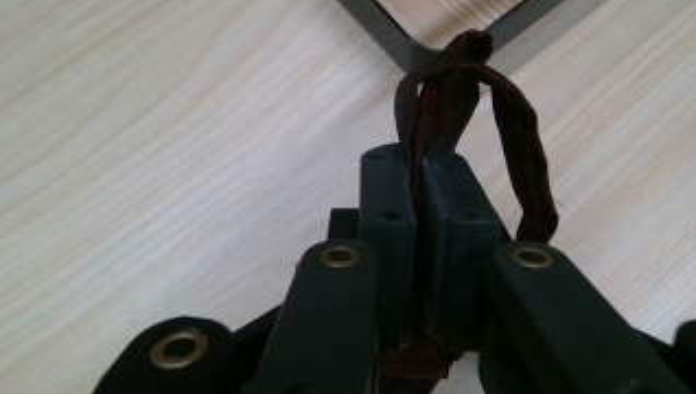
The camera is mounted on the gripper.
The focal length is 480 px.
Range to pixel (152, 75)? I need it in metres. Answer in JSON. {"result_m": 0.238}
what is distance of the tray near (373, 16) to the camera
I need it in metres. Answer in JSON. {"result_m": 0.213}
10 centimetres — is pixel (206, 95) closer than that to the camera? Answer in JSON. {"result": false}
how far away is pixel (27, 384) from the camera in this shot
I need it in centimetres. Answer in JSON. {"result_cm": 20.3}
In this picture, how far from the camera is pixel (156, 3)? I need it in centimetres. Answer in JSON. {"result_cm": 25.0}
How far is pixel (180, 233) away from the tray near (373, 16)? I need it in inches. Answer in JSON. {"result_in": 5.1}
